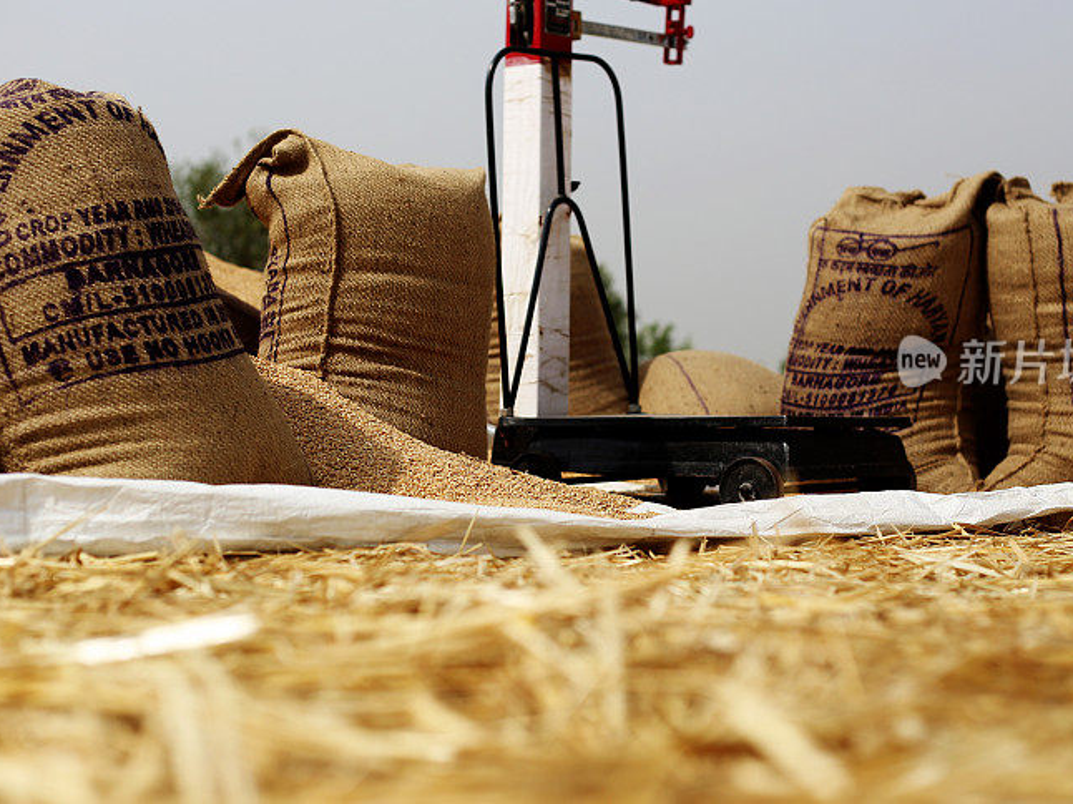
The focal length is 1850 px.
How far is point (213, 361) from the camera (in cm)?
263.6
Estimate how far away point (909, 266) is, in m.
3.803
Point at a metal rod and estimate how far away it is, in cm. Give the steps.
Pixel: (545, 228)
Edge pixels: (548, 52), (632, 411)
Size in pixels = √((632 − 548)² + (411 − 52)²) = 369 px
Real size ≈ 73.4 cm
Distance from the camera = focal length × real size / size in pixels = 1850 × 73.4 / 369 = 368.0 cm
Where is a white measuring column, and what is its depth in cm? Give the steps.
Pixel: (527, 231)
Edge pixels: (530, 58), (540, 414)
Size in pixels = √((540 − 530)² + (414 − 58)²) = 356 px
Real size ≈ 71.9 cm
Distance from the camera = focal length × real size / size in pixels = 1850 × 71.9 / 356 = 373.6 cm
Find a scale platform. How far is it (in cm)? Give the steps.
Pixel: (713, 451)
Edge pixels: (494, 444), (906, 457)
Size in pixels = √((906 − 494)² + (457 − 444)²) = 412 px
Real size ≈ 74.1 cm
Distance from the camera = focal length × real size / size in pixels = 1850 × 74.1 / 412 = 332.7 cm
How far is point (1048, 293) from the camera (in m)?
3.805
